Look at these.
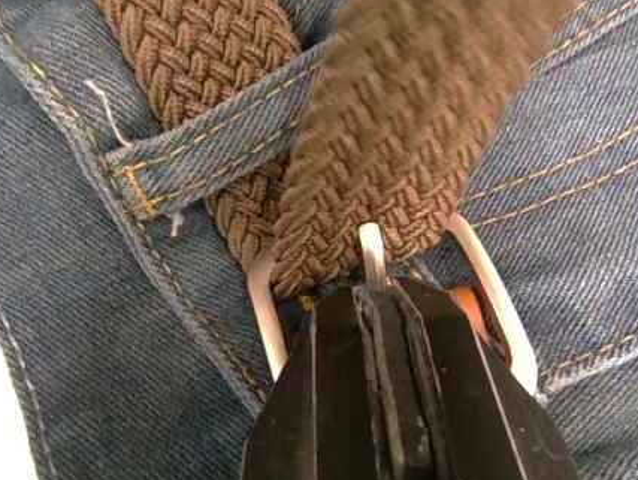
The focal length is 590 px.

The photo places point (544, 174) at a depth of 11.3 cm.
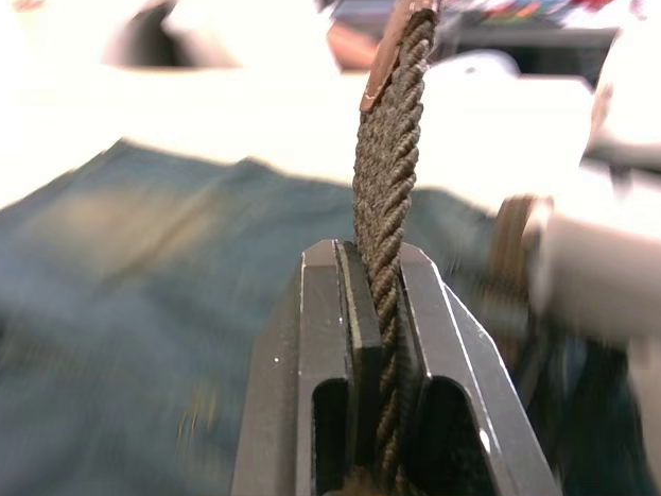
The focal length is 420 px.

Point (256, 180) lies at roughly 41.6 cm from the camera.
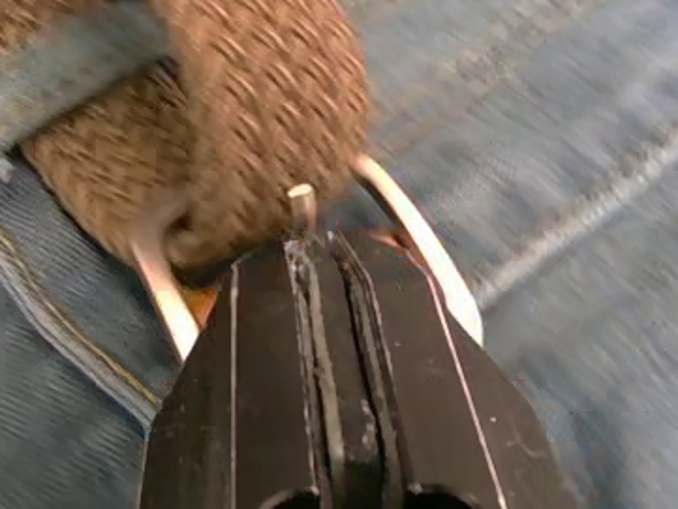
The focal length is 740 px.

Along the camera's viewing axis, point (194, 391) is 6.5 cm out.
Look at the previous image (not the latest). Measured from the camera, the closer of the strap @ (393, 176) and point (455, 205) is the strap @ (393, 176).
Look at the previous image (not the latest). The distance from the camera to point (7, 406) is 21.2 cm.
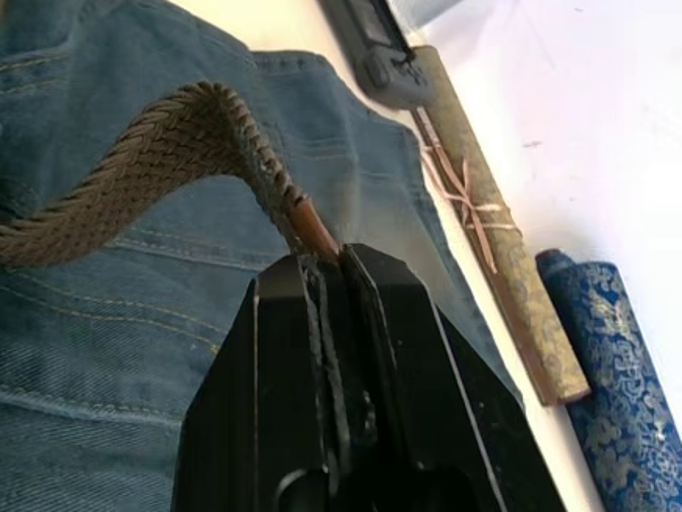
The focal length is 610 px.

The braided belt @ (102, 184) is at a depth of 13.3 cm.
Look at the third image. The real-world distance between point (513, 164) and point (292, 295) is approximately 7.0 cm.
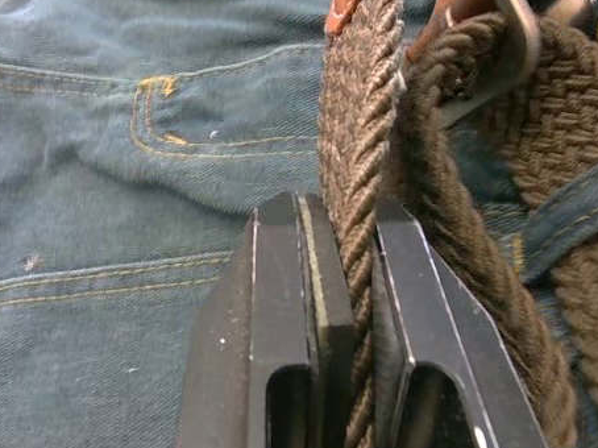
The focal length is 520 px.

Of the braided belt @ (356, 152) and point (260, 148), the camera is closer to the braided belt @ (356, 152).
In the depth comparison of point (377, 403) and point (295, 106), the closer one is point (377, 403).
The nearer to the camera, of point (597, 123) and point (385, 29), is point (385, 29).
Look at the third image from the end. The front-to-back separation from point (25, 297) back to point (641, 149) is 2.2 cm.
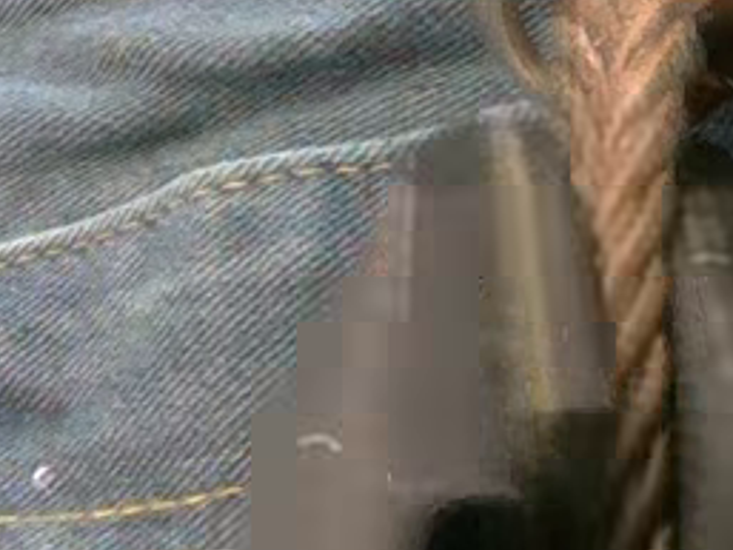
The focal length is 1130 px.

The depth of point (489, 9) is 9.5 cm.
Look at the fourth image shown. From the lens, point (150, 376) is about 19.9 cm away.
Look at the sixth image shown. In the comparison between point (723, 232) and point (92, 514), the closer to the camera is point (723, 232).
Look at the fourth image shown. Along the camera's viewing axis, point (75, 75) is 22.4 cm out.
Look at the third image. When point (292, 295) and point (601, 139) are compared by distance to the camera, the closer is point (292, 295).
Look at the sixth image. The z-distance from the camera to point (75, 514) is 12.3 cm.
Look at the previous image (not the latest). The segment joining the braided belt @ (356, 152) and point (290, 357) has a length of 3.0 cm.
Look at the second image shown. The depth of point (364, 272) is 7.2 cm.
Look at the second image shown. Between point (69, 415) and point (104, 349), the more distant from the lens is point (104, 349).
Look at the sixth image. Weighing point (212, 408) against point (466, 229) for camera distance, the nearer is point (466, 229).
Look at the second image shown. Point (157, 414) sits 21.1 cm from the camera.
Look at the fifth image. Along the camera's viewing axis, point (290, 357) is 5.8 cm out.
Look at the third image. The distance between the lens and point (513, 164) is 13.1 cm.
